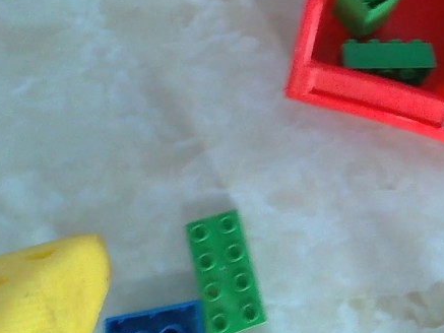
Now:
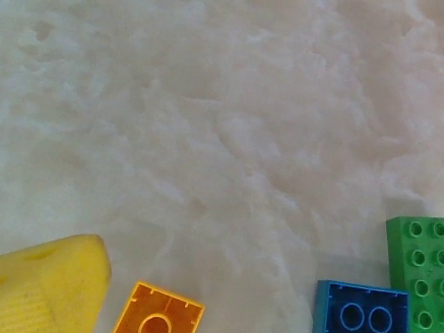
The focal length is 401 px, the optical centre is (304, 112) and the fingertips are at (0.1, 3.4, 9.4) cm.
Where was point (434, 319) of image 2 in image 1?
[231, 318]
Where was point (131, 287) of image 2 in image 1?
out of view
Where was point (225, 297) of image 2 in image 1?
out of view
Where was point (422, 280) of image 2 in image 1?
[211, 284]
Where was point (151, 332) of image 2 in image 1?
out of view
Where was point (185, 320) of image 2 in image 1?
out of view
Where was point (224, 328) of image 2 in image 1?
out of view
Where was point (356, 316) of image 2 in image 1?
out of view
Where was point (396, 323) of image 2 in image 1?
out of view
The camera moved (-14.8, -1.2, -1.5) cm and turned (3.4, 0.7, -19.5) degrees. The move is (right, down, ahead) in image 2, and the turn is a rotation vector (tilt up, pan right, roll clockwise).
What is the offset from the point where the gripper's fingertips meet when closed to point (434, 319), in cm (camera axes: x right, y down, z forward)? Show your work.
In image 1: (231, 318)
Lens distortion: small
Corrected for the turn = (231, 318) rotated by (-3.4, -0.7, 19.5) degrees = (153, 311)
Disparity in x = 153 − 434 = -281 px
Pixels from centre = 153 − 304 = -151 px
Depth = (focal length × move right − pixels from centre × move ahead) / disparity = (401 × (-14.8) − (-151) × (-1.5)) / (-281) = (-5934.8 − 226.5) / (-281) = -6161.3 / (-281) = 21.9 cm
Right of the camera ≈ 7.2 cm
Down from the camera ≈ 11.5 cm
Offset = (right, down, depth) − fingertips = (7.2, 11.5, 21.9) − (0.1, 3.4, 9.4) = (7.1, 8.1, 12.5) cm
Would the fingertips close on that exact spot? no
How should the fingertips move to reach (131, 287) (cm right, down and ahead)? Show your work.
In image 1: out of view, so can't triangulate
Depth by eye ≈ 20.6 cm
Right of the camera ≈ -9.0 cm
Down from the camera ≈ 9.1 cm
Offset = (right, down, depth) − fingertips = (-9.0, 9.1, 20.6) − (0.1, 3.4, 9.4) = (-9.1, 5.7, 11.2) cm
Would the fingertips close on that exact spot? no
